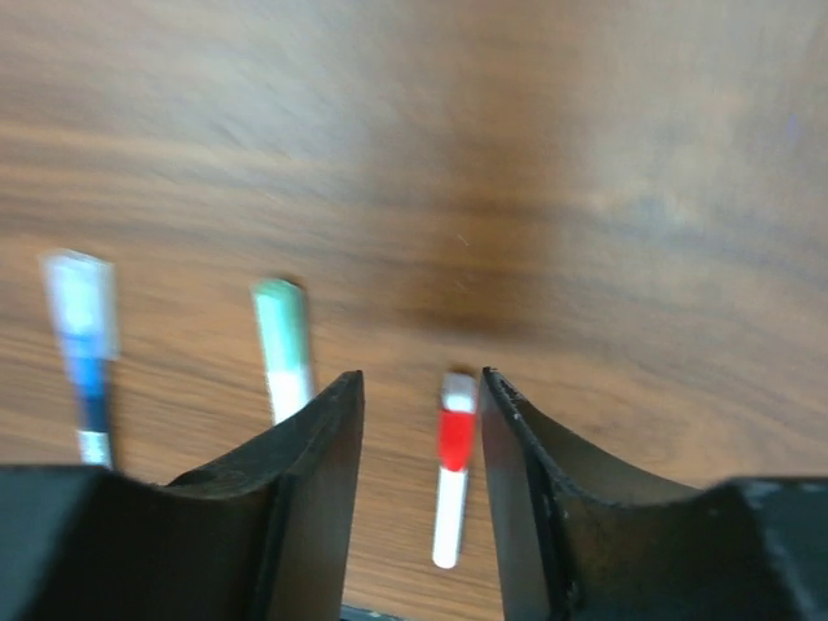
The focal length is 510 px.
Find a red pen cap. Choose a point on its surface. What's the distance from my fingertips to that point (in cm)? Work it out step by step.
Where the fingertips would meet: pixel (419, 379), depth: about 14.9 cm
Red pen cap: pixel (458, 384), depth: about 17.3 cm
Forward = object depth - fingertip depth = 17.3 - 14.9 = 2.4 cm
Right of the fingertips: about 1.3 cm
Down from the fingertips: about 0.5 cm
Straight-line distance = sqrt(forward^2 + right^2 + down^2) = sqrt(2.4^2 + 1.3^2 + 0.5^2) = 2.8 cm
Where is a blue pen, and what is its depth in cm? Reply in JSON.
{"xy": [79, 278], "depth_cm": 17.1}
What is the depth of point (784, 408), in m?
0.164
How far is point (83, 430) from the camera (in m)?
0.227
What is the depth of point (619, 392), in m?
0.171
